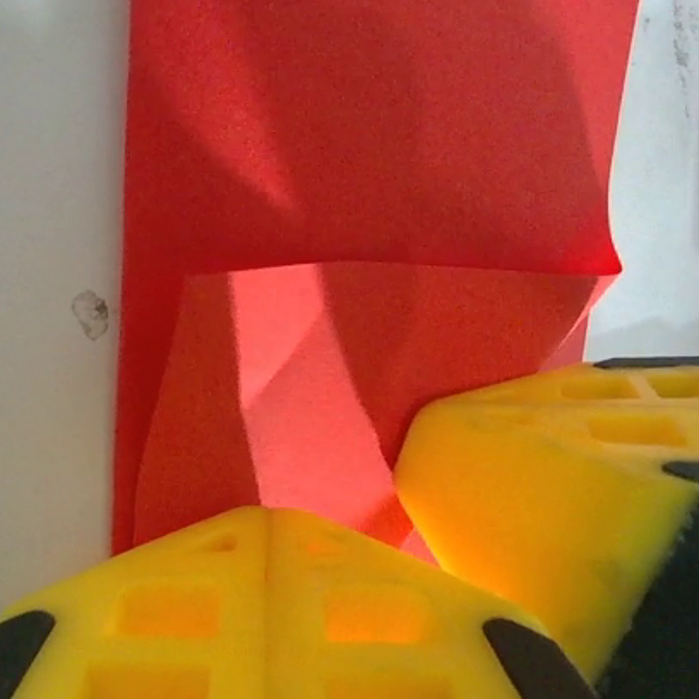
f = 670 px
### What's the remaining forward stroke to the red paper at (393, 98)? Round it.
Still 3 centimeters.

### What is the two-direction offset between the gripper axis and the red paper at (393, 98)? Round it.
The gripper should go 2 centimeters right and 6 centimeters up.

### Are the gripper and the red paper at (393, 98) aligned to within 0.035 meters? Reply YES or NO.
NO

